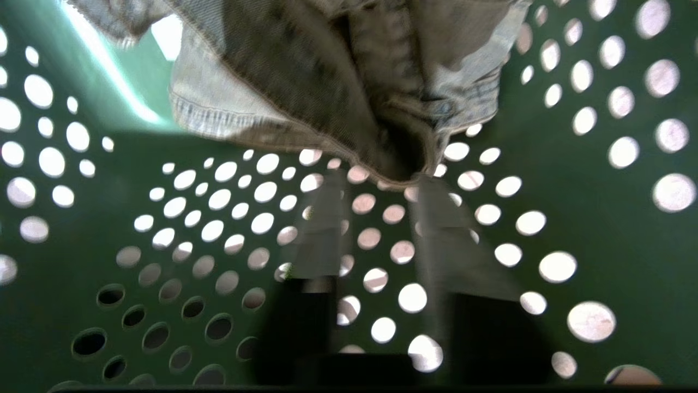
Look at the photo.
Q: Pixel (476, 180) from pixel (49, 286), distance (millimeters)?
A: About 253 millimeters, straight-line.
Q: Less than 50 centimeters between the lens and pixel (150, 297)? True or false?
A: True
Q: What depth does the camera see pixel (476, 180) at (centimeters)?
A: The depth is 20.3 centimeters.
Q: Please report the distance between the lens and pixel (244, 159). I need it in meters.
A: Depth: 0.270 meters.
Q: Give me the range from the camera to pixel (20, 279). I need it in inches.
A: That's 7.7 inches.
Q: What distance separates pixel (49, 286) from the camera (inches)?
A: That's 7.9 inches.
